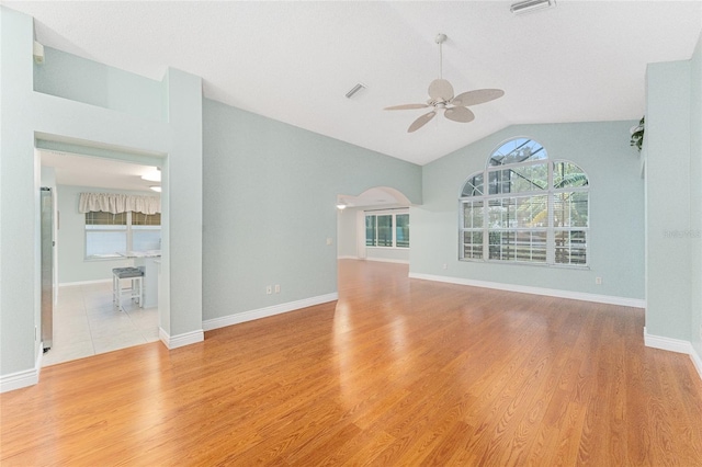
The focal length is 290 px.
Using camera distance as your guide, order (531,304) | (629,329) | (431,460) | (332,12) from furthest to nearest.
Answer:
(531,304) > (629,329) > (332,12) > (431,460)

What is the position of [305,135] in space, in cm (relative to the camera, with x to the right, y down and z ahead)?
(-73, -157, 470)

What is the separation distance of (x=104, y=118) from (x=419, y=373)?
370 cm

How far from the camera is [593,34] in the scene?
2.75m

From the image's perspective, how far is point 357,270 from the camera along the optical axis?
9.20 m

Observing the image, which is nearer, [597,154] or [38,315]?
[38,315]

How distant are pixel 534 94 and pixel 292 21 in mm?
3543

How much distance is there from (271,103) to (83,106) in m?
1.94

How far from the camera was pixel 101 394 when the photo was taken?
2.26m

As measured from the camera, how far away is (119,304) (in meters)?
4.63

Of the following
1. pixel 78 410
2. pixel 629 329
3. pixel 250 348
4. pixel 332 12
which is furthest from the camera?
pixel 629 329

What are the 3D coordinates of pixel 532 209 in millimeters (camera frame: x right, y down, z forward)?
(3670, -477, 5930)

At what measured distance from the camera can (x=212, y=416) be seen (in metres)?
1.99

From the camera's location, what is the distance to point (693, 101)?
286 cm

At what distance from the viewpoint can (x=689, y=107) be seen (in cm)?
298

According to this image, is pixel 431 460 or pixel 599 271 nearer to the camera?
pixel 431 460

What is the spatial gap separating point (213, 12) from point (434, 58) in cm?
236

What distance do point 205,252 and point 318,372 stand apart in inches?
82.4

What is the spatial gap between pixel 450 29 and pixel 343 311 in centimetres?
379

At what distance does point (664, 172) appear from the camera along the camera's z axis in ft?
10.1

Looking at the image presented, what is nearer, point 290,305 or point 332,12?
point 332,12

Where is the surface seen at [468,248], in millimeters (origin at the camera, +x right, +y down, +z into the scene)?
(2725, 342, 6777)

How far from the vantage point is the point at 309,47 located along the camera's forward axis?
3012 millimetres
